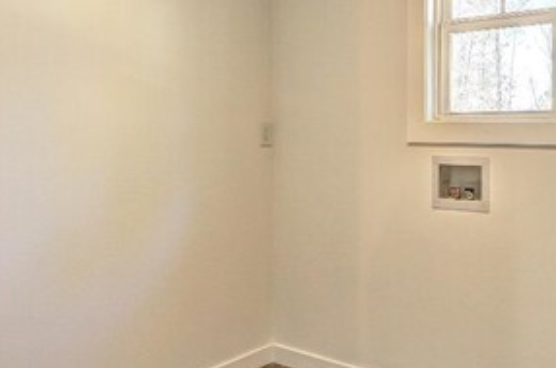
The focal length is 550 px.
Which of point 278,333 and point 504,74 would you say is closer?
point 504,74

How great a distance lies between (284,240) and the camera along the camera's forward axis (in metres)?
2.97

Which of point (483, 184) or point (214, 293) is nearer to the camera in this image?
point (483, 184)

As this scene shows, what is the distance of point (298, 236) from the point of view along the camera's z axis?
9.52 ft

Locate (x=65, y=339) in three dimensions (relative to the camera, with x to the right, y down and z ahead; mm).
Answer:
(-755, 562, 2314)

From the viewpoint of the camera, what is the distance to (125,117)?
2.41 meters

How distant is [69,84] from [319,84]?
1097mm

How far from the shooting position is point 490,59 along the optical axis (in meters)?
2.16

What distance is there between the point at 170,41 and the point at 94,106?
17.7 inches

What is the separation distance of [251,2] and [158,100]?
74 centimetres

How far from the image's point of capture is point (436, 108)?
2.33 metres

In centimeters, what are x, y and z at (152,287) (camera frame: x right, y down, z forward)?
(-50, 43, 256)

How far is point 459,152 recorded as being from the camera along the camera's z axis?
221 centimetres

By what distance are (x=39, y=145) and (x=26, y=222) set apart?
28 centimetres

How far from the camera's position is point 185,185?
2641 millimetres

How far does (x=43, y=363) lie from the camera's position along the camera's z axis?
227 centimetres

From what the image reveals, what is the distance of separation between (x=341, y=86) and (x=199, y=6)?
2.46 ft

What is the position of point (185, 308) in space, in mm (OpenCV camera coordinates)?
(-385, 549, 2698)

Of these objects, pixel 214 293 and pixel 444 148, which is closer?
pixel 444 148

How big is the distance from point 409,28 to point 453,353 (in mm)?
1408

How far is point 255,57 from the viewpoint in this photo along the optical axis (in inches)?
113
